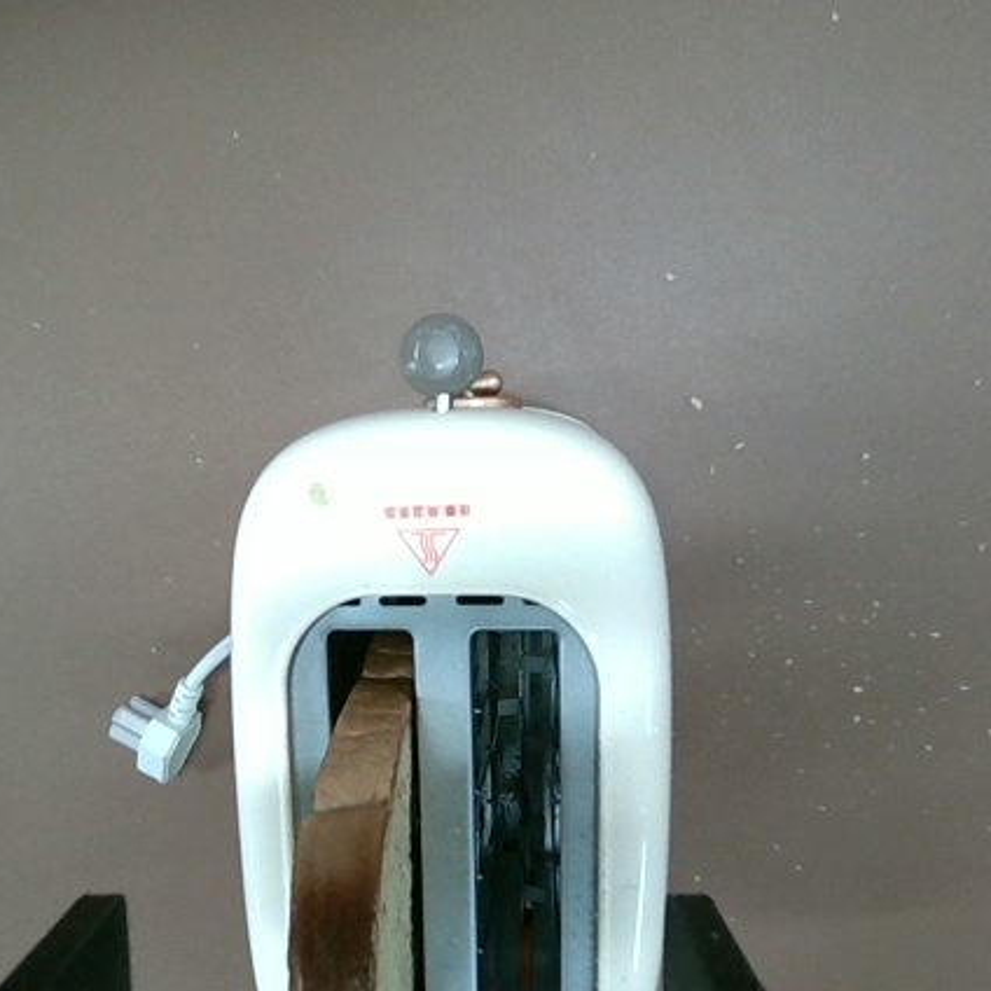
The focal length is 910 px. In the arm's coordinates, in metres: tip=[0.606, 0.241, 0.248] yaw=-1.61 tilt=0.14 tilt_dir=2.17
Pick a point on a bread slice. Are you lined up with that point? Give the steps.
Bread slice: at (351, 854)
Spot straight below the gripper: (460, 726)
Offset right in the image ≈ -0.018 m
Offset up in the image ≈ -0.007 m
Image right, in the arm's axes = (cos(yaw), sin(yaw)) = (cos(-1.61), sin(-1.61)) = (-0.039, -0.999)
Image up, in the arm's axes = (-sin(yaw), cos(yaw)) = (0.999, -0.039)
Move = offset right × image right + offset up × image up = -0.018 × (-0.039, -0.999) + (-0.007) × (0.999, -0.039) = (-0.006, 0.018) m
Target = tip + move = (0.606, 0.241) + (-0.006, 0.018) = (0.600, 0.259) m
Distance to move = √((-0.006)² + 0.018²) = 0.019 m
Lined up (within 0.02 m)? 0.019 < 0.02, so yes
